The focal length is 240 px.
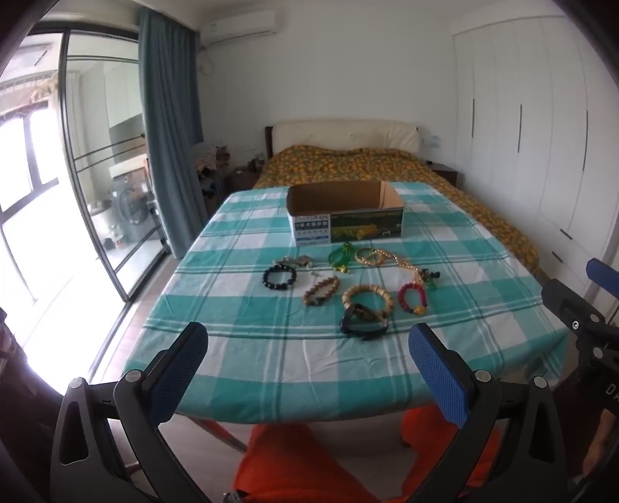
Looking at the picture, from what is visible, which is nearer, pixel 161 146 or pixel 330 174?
pixel 161 146

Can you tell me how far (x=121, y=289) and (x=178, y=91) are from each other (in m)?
1.944

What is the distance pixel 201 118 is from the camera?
2.326 m

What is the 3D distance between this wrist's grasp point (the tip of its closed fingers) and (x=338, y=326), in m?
0.258

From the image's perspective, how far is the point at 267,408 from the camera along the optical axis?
0.262m

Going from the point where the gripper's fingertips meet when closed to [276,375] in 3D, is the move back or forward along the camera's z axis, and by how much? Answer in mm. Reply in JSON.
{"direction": "forward", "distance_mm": 170}

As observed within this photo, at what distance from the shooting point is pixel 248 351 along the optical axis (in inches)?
13.31

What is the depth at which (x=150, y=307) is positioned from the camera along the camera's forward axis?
4.877ft

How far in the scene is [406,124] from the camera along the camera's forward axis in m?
2.290

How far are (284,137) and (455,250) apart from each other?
2345 mm

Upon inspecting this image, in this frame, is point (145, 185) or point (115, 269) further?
point (145, 185)

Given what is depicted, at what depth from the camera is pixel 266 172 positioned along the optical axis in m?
2.255

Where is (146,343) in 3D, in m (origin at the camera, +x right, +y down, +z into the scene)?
(-0.290, 0.157, 0.341)

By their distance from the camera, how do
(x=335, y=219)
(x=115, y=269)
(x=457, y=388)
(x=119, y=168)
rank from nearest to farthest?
1. (x=457, y=388)
2. (x=335, y=219)
3. (x=115, y=269)
4. (x=119, y=168)

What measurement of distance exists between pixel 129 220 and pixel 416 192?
110.13 inches

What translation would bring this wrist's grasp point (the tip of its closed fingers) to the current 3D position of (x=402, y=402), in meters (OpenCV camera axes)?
(0.126, 0.160, 0.126)

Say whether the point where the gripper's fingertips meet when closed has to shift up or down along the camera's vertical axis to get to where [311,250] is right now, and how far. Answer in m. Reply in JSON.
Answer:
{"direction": "up", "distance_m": 0.049}

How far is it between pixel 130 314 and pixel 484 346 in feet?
6.521

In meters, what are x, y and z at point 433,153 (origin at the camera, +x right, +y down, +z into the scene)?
(1.621, -1.322, 2.562)

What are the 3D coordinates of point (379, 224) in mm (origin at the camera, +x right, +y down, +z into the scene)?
(175, -78, 560)

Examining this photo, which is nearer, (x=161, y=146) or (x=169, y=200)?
(x=161, y=146)

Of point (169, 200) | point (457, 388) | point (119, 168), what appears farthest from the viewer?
point (119, 168)

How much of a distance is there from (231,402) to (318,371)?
0.425ft

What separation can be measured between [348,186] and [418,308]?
0.453 m

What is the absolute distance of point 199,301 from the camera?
43.4 centimetres

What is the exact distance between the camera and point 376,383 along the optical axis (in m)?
0.278

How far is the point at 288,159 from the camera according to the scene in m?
2.246
